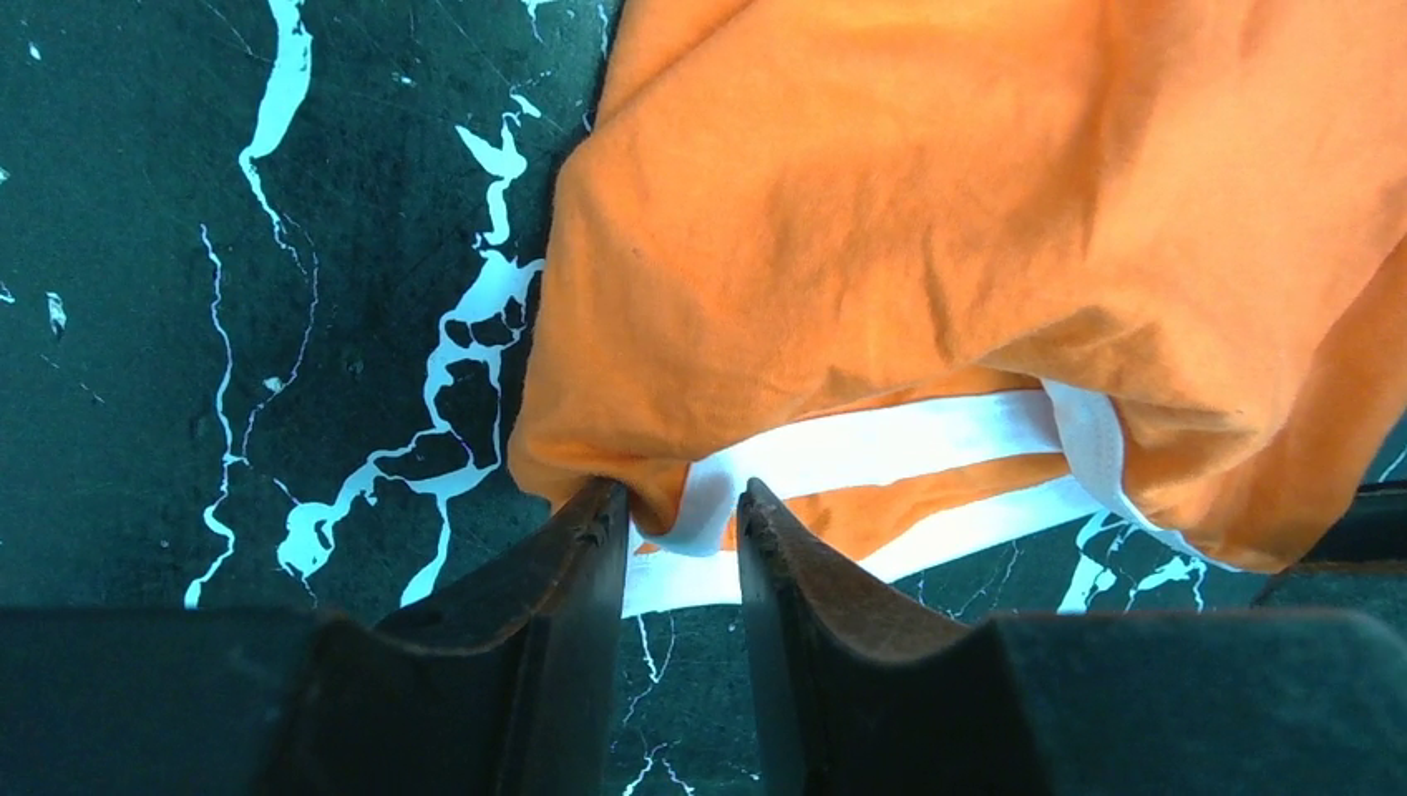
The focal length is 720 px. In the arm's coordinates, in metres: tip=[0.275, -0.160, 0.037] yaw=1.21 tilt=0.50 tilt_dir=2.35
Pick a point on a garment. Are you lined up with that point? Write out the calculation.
Garment: at (999, 231)
Where the gripper would land: (678, 490)
Error right in the image ≈ 0.049 m
Error up in the image ≈ 0.056 m
Image right, in the arm's axes = (cos(yaw), sin(yaw)) = (cos(1.21), sin(1.21)) = (0.353, 0.936)
Image up, in the arm's axes = (-sin(yaw), cos(yaw)) = (-0.936, 0.353)
Move = error right · image right + error up · image up = 0.049 · (0.353, 0.936) + 0.056 · (-0.936, 0.353) = (-0.035, 0.066) m
Target = tip + move = (0.275, -0.160) + (-0.035, 0.066) = (0.240, -0.094) m
Length of the move = √((-0.035)² + 0.066²) = 0.075 m
Lined up (within 0.02 m)? 0.075 ≥ 0.02, so no
